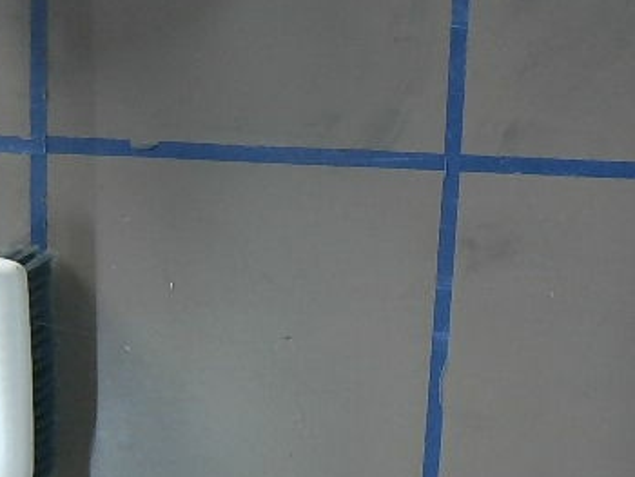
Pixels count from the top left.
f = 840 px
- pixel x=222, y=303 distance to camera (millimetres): 511
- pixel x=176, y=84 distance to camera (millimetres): 504
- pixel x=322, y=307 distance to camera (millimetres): 507
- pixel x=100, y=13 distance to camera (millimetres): 504
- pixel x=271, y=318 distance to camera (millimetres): 509
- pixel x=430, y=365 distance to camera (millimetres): 505
